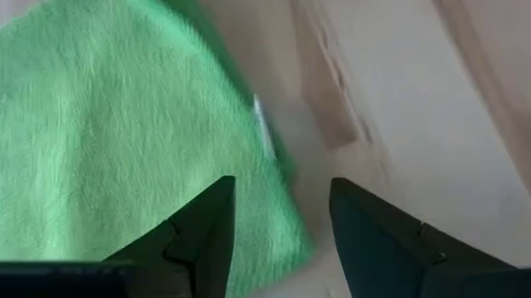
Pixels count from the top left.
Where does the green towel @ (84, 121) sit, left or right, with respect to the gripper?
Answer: left
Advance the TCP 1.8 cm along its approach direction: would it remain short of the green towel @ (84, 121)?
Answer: yes
